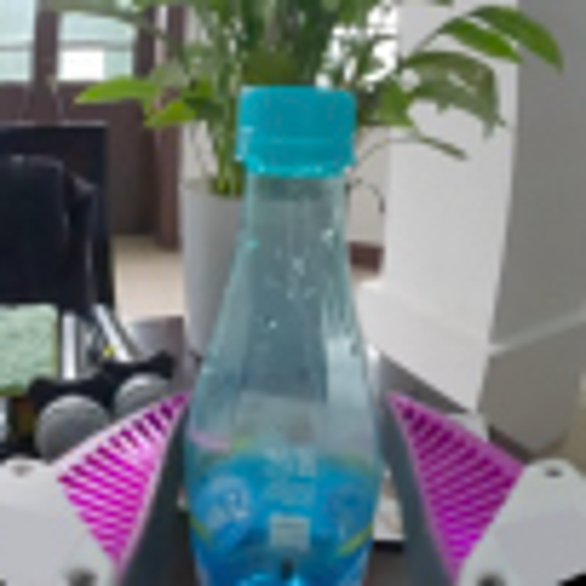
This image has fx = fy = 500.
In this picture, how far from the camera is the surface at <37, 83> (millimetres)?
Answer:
2898 millimetres.
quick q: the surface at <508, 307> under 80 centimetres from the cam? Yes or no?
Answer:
No.
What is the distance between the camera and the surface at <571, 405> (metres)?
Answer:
1.288 metres.
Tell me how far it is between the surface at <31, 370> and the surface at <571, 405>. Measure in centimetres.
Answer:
141.6 centimetres.
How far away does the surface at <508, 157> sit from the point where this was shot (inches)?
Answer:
36.6 inches.
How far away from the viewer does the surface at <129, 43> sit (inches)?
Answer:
120.7 inches.
